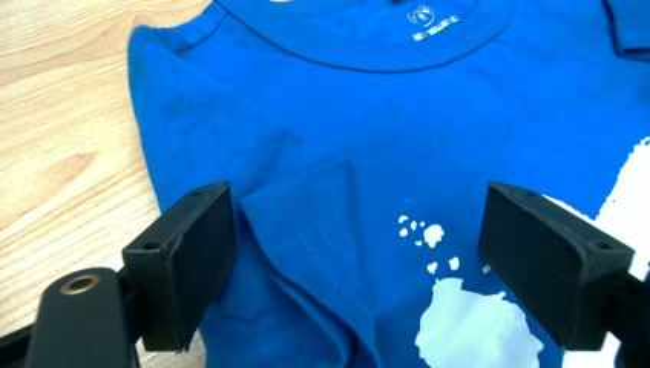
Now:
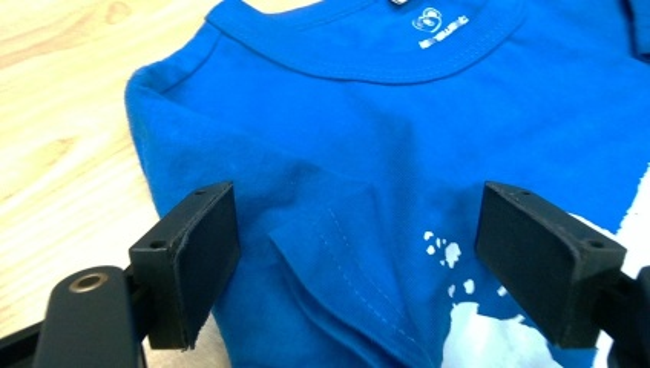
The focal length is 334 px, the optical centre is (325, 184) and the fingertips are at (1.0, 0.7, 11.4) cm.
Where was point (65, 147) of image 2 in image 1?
[84, 163]
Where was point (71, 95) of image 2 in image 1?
[91, 109]
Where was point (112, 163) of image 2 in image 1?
[130, 183]
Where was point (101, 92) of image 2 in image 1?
[122, 107]
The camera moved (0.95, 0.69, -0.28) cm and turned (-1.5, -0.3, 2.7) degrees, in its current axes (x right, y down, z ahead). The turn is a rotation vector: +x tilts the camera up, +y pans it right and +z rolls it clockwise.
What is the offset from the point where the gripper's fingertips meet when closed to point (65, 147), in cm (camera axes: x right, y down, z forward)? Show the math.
Match in image 1: (84, 163)
Lens distortion: small, but the parallax is too slight for a reliable depth
Depth ≈ 12.1 cm
Right of the camera = (x − centre x) × depth ÷ focal length = (65 − 325) × 12.1 ÷ 334 = -9.4 cm
Down from the camera = (y − centre y) × depth ÷ focal length = (147 − 184) × 12.1 ÷ 334 = -1.3 cm
From the fingertips = (right, down, depth) − fingertips = (-9.4, -1.3, 12.1) − (1.0, 0.7, 11.4) = (-10.4, -2.0, 0.7) cm
Between the fingers? no
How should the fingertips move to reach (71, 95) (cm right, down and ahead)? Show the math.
Match in image 1: (91, 109)
Lens distortion: small
With the camera's turn undone = (91, 109) rotated by (1.5, 0.3, -2.7) degrees = (89, 111)
Shift in x = 89 − 71 = 18 px
Pixels from centre = 89 − 325 = -236 px
Depth = (focal length × move right − pixels from centre × move ahead) ÷ shift = (334 × 0.95 − (-236) × (-0.28)) ÷ 18 = (317.3 − 66.08) ÷ 18 = 251.22 ÷ 18 = 14.0 cm
Right of the camera = (x − centre x) × depth ÷ focal length = (71 − 325) × 14.0 ÷ 334 = -10.6 cm
Down from the camera = (y − centre y) × depth ÷ focal length = (95 − 184) × 14.0 ÷ 334 = -3.7 cm
From the fingertips = (right, down, depth) − fingertips = (-10.6, -3.7, 14.0) − (1.0, 0.7, 11.4) = (-11.6, -4.4, 2.6) cm
Between the fingers? no
